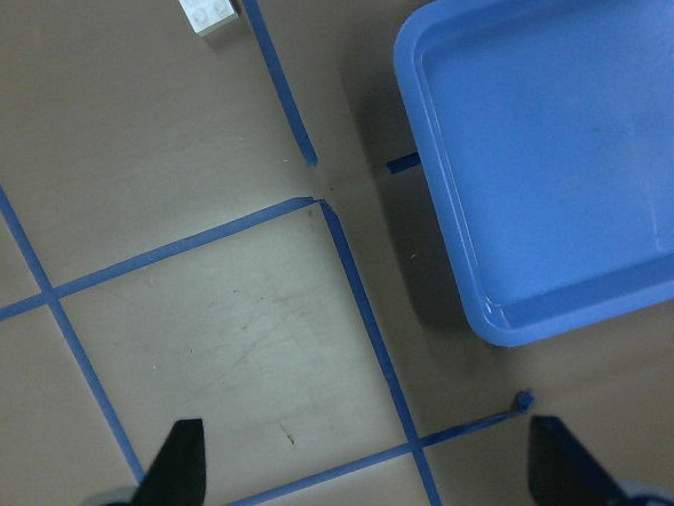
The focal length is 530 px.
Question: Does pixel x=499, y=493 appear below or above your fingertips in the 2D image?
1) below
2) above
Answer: 1)

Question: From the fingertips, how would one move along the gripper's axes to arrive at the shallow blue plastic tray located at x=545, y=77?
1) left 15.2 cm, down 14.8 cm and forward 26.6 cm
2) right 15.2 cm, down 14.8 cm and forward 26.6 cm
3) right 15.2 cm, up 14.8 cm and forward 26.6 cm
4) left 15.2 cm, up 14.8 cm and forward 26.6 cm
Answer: 3)

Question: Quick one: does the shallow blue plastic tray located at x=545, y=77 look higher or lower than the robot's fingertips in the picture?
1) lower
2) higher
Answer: 2)

